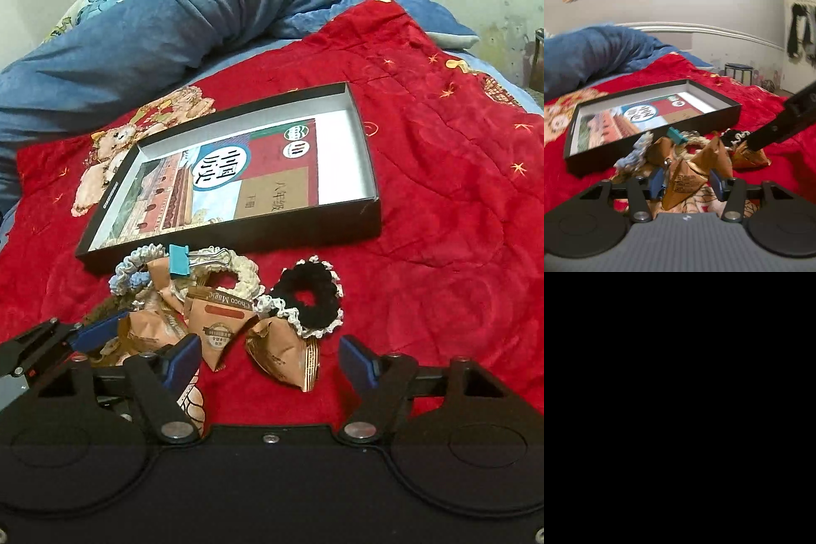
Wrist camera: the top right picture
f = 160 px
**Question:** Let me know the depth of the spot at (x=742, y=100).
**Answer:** approximately 40.5 centimetres

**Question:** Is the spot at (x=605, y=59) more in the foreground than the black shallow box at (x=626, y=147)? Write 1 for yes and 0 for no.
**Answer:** 0

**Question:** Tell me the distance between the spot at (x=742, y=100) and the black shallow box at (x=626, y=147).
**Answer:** approximately 33.6 centimetres

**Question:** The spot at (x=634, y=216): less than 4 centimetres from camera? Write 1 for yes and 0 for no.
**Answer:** 0

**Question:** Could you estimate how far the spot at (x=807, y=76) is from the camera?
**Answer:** approximately 189.2 centimetres

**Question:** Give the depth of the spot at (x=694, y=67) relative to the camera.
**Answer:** approximately 67.8 centimetres

